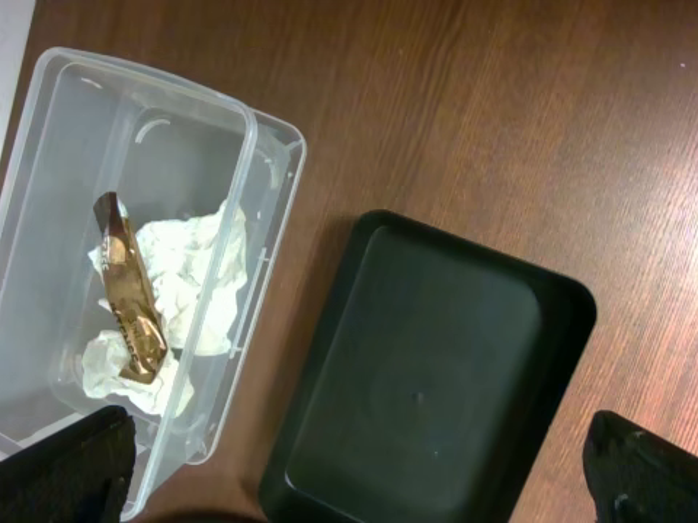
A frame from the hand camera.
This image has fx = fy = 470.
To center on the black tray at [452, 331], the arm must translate right.
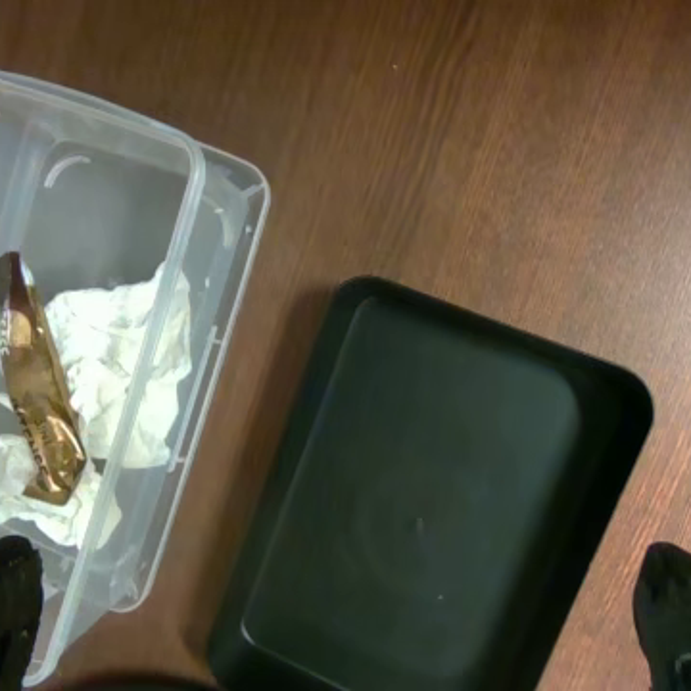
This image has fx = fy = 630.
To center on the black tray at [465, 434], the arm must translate right.
